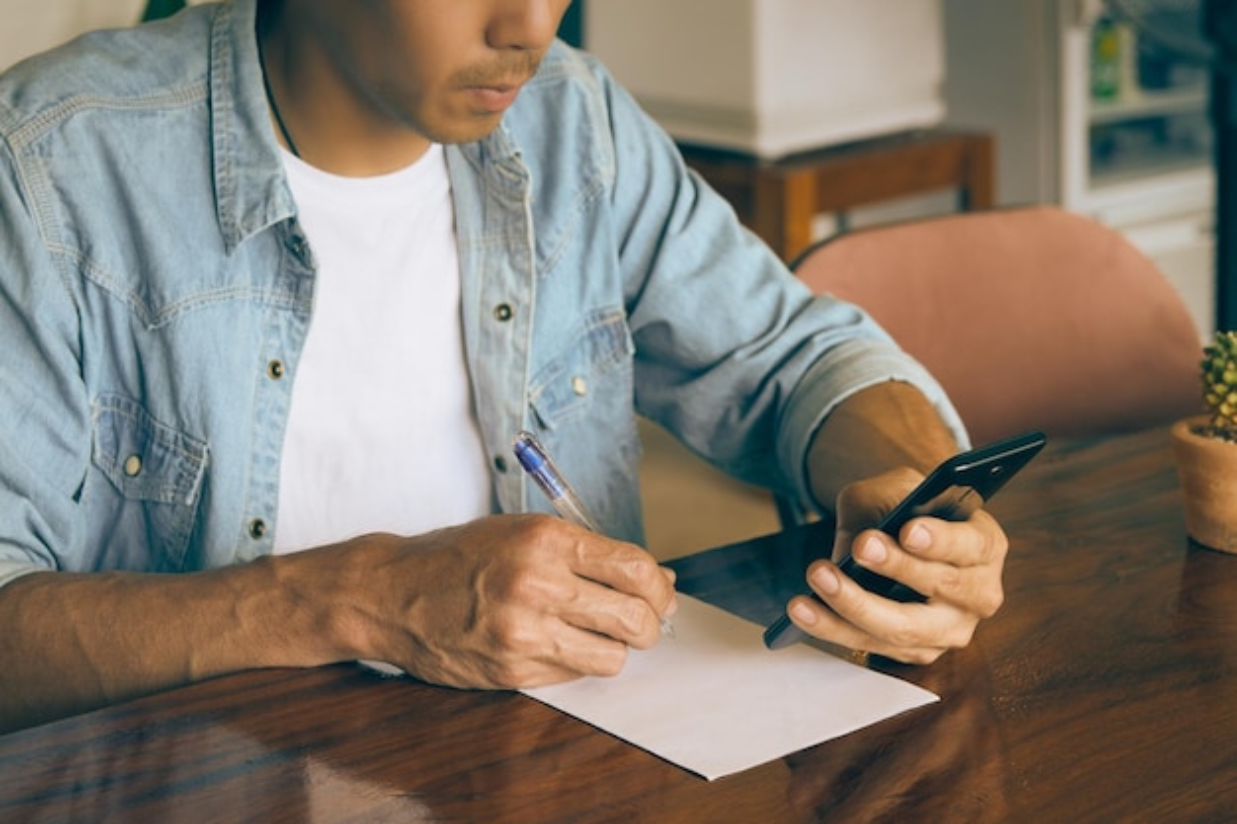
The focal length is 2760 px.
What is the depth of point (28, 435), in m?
1.51
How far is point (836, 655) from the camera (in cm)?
142.3
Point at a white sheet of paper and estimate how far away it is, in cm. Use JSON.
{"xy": [730, 696], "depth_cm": 136.5}
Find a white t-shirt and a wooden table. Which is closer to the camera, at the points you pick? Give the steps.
White t-shirt: at (382, 364), depth ≈ 166.1 cm
Wooden table: at (846, 178), depth ≈ 304.8 cm
Compare the depths: 166.1 < 304.8
Closer to the camera: white t-shirt
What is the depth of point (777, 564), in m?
1.53
